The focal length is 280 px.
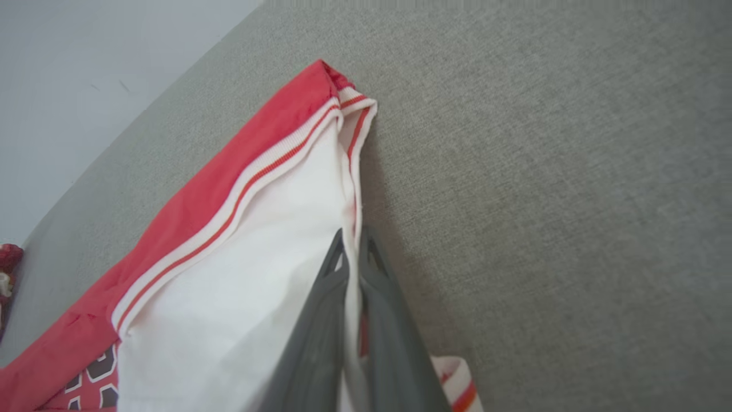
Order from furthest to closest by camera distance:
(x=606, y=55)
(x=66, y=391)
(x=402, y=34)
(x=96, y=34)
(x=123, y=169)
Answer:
(x=96, y=34) → (x=123, y=169) → (x=66, y=391) → (x=402, y=34) → (x=606, y=55)

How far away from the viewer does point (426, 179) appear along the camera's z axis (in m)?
0.111

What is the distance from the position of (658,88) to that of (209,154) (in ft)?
0.731

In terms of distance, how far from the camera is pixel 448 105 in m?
0.117

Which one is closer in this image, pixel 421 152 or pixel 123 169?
pixel 421 152

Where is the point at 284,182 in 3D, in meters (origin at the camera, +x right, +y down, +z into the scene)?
(-0.039, -0.022, 0.134)

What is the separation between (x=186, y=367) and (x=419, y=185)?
14.3 cm

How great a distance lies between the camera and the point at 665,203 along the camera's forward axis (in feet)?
0.250

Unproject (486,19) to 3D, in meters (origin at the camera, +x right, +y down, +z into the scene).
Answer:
(0.053, -0.091, 0.121)

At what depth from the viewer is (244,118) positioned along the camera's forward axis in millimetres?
181

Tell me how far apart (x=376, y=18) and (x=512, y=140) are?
11.5 centimetres

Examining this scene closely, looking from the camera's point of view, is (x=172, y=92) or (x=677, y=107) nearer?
(x=677, y=107)

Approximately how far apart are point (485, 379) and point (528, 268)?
0.037 meters

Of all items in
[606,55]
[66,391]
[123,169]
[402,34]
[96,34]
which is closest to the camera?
[606,55]

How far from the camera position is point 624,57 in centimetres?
9.1

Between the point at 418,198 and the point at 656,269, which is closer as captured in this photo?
the point at 656,269

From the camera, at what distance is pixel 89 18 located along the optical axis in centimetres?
35.3

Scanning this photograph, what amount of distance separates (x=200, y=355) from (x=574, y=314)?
0.516 ft

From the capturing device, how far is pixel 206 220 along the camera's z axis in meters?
0.145

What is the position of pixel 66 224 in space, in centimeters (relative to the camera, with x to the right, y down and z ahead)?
(-32.9, -0.3, 29.7)

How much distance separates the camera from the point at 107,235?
227 mm

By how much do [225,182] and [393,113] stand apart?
0.089 meters

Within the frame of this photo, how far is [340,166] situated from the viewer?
12.2 centimetres
